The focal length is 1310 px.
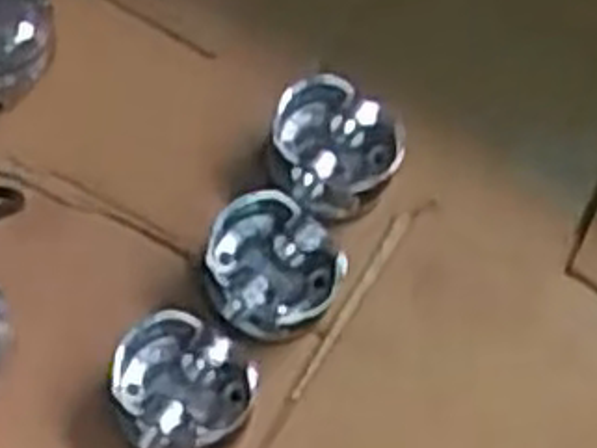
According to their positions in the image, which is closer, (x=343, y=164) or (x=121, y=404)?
(x=121, y=404)

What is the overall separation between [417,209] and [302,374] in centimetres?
13.3

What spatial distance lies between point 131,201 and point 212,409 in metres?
0.16

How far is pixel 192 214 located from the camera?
0.86 meters

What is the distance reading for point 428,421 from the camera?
800mm

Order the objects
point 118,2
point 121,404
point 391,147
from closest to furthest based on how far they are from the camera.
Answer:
point 121,404, point 391,147, point 118,2

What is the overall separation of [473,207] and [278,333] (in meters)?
0.16

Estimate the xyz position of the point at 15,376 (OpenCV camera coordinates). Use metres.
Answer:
(-0.173, 0.093, 0.794)

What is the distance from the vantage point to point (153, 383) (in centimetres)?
78.7

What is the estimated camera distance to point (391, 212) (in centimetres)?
83.8

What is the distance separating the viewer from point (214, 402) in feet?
2.58

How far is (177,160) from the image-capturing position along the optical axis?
887 mm

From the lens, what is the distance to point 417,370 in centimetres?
81.0

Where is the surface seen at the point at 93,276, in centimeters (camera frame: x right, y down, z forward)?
(-13.0, 3.3, 83.0)

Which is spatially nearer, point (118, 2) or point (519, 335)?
point (519, 335)

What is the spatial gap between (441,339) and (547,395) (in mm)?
74

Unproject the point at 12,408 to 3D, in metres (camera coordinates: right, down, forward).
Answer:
(-0.173, 0.111, 0.783)

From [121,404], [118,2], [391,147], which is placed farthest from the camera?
[118,2]

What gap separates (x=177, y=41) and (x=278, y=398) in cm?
27.3

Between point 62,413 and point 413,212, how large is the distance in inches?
10.09

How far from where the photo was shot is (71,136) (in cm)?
87.7

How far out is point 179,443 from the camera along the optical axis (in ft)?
2.45

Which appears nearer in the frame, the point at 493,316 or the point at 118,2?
the point at 493,316
